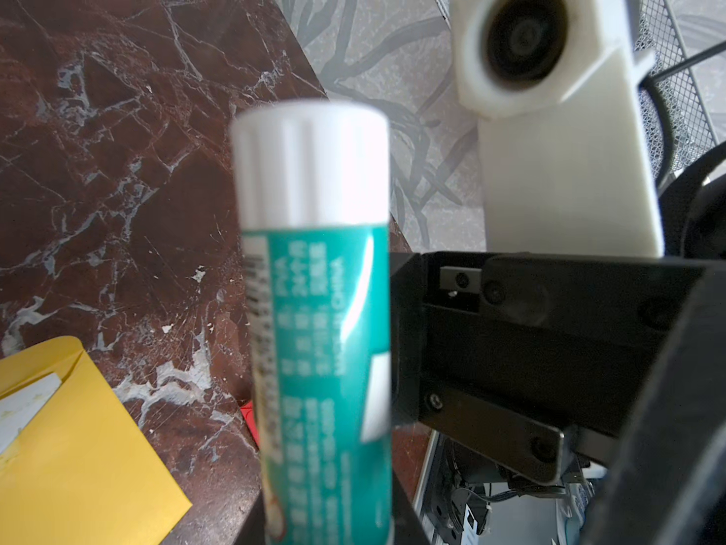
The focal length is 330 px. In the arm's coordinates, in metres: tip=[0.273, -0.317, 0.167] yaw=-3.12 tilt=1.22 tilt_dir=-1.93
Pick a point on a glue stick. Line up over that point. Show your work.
Glue stick: at (310, 149)
Going straight down, the gripper lands at: (137, 506)
Error right in the image ≈ -0.059 m (measured in the arm's xy plane; from this camera angle, the point appears right of the landing spot)
Error up in the image ≈ 0.028 m
Image right, in the arm's axes = (cos(yaw), sin(yaw)) = (cos(-3.12), sin(-3.12)) = (-1.000, -0.022)
Image up, in the arm's axes = (-sin(yaw), cos(yaw)) = (0.022, -1.000)
Move = error right × image right + error up × image up = -0.059 × (-1.000, -0.022) + 0.028 × (0.022, -1.000) = (0.060, -0.027) m
New position = tip + move = (0.273, -0.317) + (0.060, -0.027) = (0.333, -0.344) m
Length of the move = √(0.060² + (-0.027)²) = 0.066 m
Lined up already (within 0.02 m)? 0.066 ≥ 0.02, so no
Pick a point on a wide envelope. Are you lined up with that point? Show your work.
Wide envelope: at (57, 519)
Going straight down, the gripper lands at: (137, 506)
Error right in the image ≈ -0.035 m
Error up in the image ≈ -0.006 m
Image right, in the arm's axes = (cos(yaw), sin(yaw)) = (cos(-3.12), sin(-3.12)) = (-1.000, -0.022)
Image up, in the arm's axes = (-sin(yaw), cos(yaw)) = (0.022, -1.000)
Move = error right × image right + error up × image up = -0.035 × (-1.000, -0.022) + (-0.006) × (0.022, -1.000) = (0.035, 0.007) m
New position = tip + move = (0.273, -0.317) + (0.035, 0.007) = (0.308, -0.310) m
Length of the move = √(0.035² + 0.007²) = 0.036 m
Lined up (within 0.02 m)? 0.036 ≥ 0.02, so no
